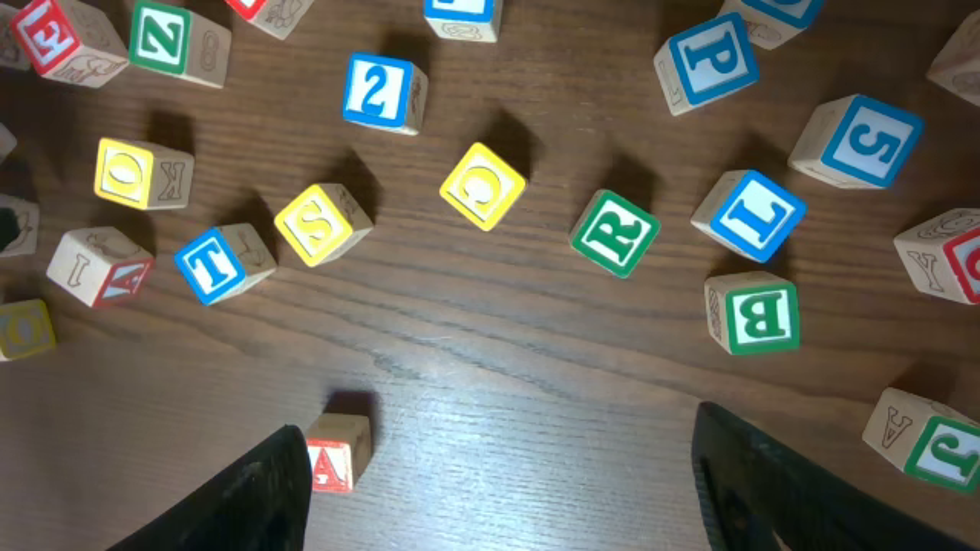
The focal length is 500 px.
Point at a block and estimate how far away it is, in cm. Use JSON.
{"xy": [751, 213], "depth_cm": 21.1}
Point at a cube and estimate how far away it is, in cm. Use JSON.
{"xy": [706, 66], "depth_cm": 20.4}
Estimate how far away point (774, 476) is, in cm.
6.8
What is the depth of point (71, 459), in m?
0.316
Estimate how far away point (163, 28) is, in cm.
23.0
